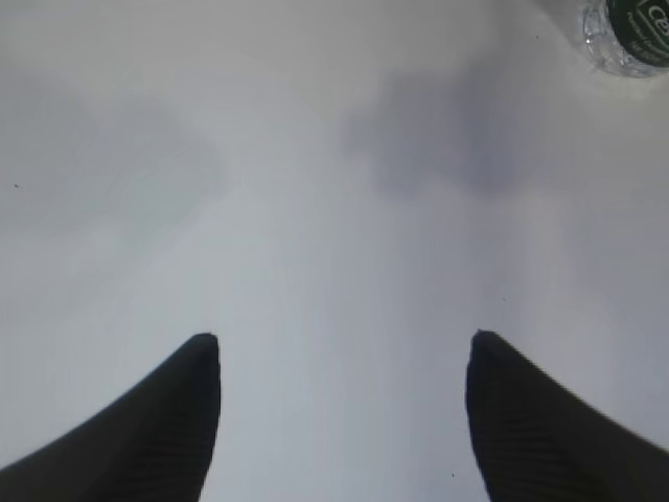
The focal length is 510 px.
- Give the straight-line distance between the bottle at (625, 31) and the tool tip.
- 23.2 centimeters away.
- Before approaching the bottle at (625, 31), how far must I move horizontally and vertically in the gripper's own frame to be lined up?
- Move 13.8 centimeters right and 7.4 centimeters up.
